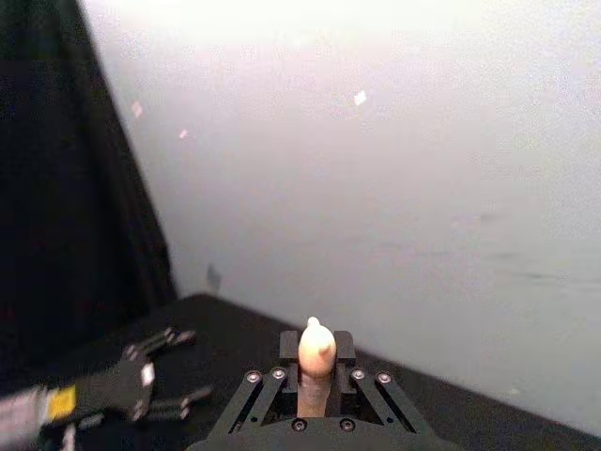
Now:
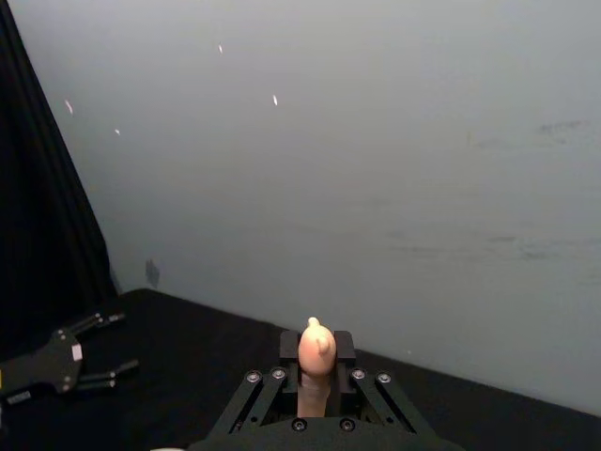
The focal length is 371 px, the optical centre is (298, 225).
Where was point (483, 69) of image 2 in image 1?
out of view
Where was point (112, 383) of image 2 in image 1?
[185, 412]
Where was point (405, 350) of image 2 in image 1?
[506, 392]
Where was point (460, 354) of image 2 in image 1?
[586, 408]
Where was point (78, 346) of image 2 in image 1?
[149, 366]
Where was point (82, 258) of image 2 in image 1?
[145, 259]
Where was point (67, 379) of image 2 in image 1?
[139, 404]
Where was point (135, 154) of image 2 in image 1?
[201, 156]
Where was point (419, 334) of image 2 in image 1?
[527, 376]
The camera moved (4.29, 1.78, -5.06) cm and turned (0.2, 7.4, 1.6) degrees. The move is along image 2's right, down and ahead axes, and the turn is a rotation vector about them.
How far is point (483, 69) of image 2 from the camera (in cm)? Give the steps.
In image 1: out of view, so can't triangulate
Estimated depth ≈ 33.1 cm
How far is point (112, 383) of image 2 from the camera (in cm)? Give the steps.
In image 1: (185, 412)
Lens distortion: small
Corrected for the turn = (185, 412) rotated by (-0.2, -7.4, -1.6) degrees = (136, 427)
Shift in y = 427 - 383 = 44 px
Pixels from centre = 427 - 225 = 202 px
Depth = (focal length * move down - pixels from centre * move ahead) / shift = (371 * 1.78 - 202 * (-5.06)) / 44 = (660.38 - (-1022.12)) / 44 = 1682.5 / 44 = 38.2 cm
